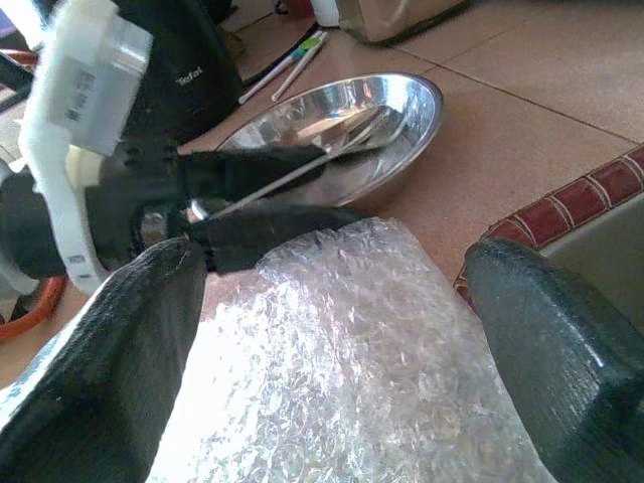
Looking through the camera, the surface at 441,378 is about 109 millimetres away.
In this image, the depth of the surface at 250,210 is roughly 163 millimetres.
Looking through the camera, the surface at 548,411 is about 66 millimetres away.
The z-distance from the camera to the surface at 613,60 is 245 millimetres.
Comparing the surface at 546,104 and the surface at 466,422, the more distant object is the surface at 546,104.
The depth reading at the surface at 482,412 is 99 millimetres.
